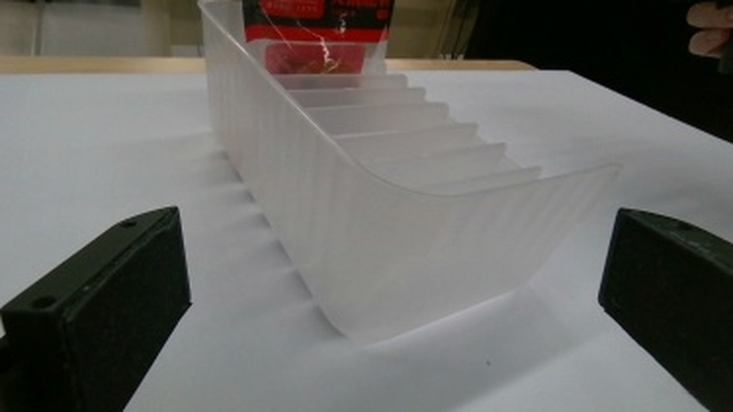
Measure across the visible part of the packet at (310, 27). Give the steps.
Actual span ≈ 9.7 cm
Edges: (245, 27), (388, 27)
Span in the image = 388 - 245 = 143 px
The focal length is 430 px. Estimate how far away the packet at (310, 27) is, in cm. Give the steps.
Depth = focal length · actual span / span in the image = 430 · 9.7 / 143 = 29.2 cm
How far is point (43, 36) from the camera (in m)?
2.14
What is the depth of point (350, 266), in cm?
16.2
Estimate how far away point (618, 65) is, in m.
1.11
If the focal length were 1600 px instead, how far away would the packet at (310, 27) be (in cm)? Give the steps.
Depth = focal length · actual span / span in the image = 1600 · 9.7 / 143 = 108.5 cm
